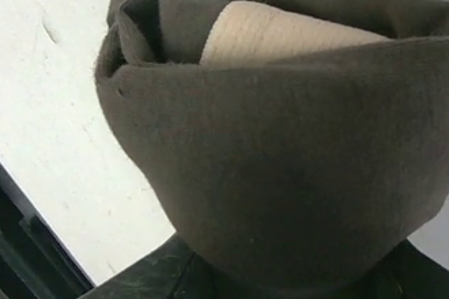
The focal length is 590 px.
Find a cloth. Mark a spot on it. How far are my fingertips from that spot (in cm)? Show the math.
Where the fingertips would meet: pixel (289, 216), depth: about 14.9 cm
Cloth: pixel (300, 151), depth: about 8.3 cm
Forward = object depth - fingertip depth = 8.3 - 14.9 = -6.6 cm
Right of the fingertips: about 0.3 cm
Down from the fingertips: about -1.7 cm
Total distance = sqrt(forward^2 + right^2 + down^2) = sqrt((-6.6)^2 + 0.3^2 + (-1.7)^2) = 6.8 cm
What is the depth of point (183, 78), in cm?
8.1
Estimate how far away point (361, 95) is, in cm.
7.9
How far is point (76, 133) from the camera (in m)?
0.18
